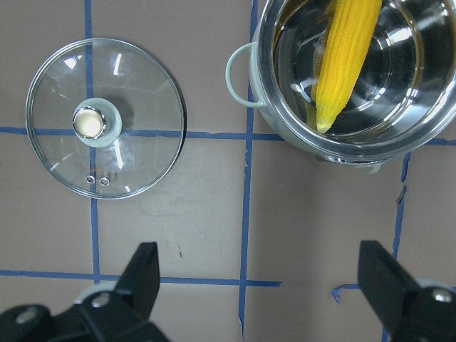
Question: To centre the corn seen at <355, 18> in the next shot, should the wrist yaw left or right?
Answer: Right.

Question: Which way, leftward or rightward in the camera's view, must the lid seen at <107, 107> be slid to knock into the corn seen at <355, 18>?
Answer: Rightward.

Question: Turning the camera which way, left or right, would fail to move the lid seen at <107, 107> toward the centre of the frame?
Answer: Right.

